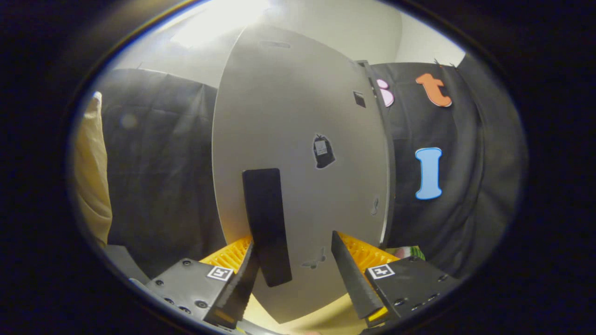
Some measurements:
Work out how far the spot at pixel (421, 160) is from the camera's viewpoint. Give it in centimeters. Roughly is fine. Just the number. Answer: 58
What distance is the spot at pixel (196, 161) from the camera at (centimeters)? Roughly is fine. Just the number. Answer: 76
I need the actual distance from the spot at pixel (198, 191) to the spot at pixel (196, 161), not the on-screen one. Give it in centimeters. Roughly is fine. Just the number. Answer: 21
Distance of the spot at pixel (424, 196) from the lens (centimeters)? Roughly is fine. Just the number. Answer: 58
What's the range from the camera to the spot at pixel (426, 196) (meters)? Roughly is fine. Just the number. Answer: 0.57
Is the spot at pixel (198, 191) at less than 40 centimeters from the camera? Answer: No
